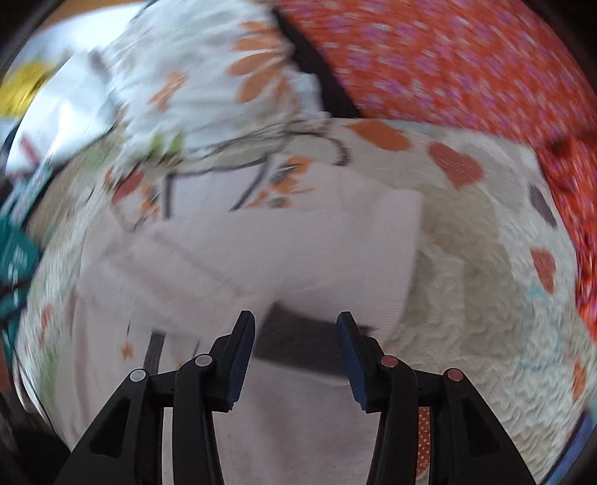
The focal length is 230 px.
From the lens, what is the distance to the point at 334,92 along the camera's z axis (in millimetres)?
320

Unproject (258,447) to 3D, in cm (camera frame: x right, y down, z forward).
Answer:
(-2.8, 14.1, 12.5)

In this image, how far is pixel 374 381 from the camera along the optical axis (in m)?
0.07

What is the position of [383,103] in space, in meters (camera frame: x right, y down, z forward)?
(0.157, -0.275, 0.321)

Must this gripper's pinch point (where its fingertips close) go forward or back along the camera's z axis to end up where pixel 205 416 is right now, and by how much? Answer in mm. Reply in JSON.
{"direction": "back", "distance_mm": 78}

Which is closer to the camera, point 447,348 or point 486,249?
point 447,348

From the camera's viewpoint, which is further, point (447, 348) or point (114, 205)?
point (114, 205)

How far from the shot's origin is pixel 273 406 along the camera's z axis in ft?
0.46

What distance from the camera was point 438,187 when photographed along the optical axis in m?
0.22

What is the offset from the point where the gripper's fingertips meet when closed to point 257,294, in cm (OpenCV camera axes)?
(-3.2, -0.5, 5.8)

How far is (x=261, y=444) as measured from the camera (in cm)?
12.6

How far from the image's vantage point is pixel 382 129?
0.974 ft

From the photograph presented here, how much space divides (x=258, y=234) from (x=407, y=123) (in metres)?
0.32

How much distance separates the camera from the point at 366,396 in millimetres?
64

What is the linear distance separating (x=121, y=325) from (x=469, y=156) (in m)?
0.52

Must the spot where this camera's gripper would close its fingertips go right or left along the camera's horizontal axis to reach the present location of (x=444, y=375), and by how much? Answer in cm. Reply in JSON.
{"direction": "right", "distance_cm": 5.5}

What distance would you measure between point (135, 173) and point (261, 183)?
1.004 ft

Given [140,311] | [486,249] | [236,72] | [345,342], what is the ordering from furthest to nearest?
[236,72] → [140,311] → [486,249] → [345,342]

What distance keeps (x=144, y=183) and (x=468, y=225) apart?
487 mm

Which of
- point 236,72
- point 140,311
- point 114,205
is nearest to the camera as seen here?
point 140,311

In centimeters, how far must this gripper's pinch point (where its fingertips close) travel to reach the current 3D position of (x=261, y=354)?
5.0

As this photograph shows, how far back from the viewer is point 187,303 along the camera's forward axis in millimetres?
197

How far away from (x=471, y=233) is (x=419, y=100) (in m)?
0.27

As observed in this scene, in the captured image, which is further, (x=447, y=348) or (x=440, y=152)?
(x=440, y=152)

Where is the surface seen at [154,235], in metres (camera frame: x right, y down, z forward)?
(-0.185, -0.028, 0.261)

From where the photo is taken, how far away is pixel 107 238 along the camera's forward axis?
287 millimetres

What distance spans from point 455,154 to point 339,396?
13.17 inches
